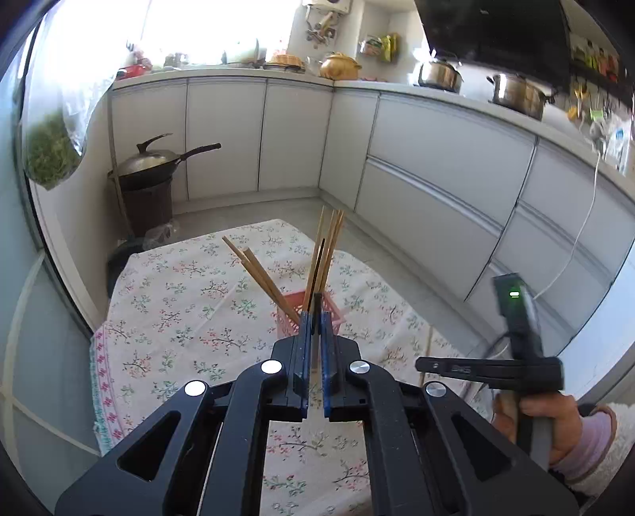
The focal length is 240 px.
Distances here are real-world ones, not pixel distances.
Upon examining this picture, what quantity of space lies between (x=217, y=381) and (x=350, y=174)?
46.10 inches

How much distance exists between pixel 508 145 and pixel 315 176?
45.53 inches

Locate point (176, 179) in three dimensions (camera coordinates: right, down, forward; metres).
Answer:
(-0.715, -0.408, 1.052)

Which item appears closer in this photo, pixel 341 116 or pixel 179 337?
pixel 179 337

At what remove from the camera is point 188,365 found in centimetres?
31.7

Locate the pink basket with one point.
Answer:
(333, 308)

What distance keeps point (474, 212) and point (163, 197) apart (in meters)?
1.192

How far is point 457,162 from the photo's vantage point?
70.8 cm

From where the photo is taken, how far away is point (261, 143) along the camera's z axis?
1.187 meters

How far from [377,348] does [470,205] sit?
2.042 feet

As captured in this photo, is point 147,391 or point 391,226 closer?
point 147,391

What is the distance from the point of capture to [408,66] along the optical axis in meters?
1.214

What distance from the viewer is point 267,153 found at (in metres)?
1.236

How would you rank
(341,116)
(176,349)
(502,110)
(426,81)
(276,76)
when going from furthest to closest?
(341,116) > (276,76) > (426,81) > (502,110) > (176,349)

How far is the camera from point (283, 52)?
1287mm

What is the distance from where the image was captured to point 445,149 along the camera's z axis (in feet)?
2.412

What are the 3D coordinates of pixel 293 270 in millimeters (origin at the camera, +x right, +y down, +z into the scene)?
(-51, 24, 536)

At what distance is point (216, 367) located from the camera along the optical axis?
1.069 ft
